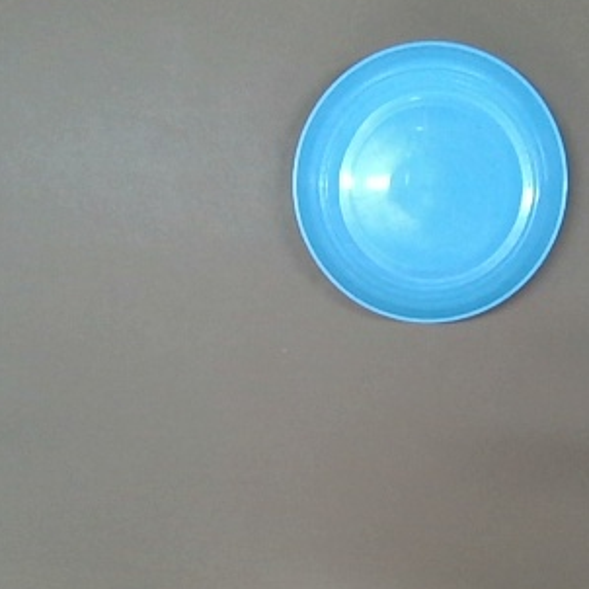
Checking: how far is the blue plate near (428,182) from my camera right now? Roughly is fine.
57cm from the camera.

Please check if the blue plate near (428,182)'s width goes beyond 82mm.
Yes.

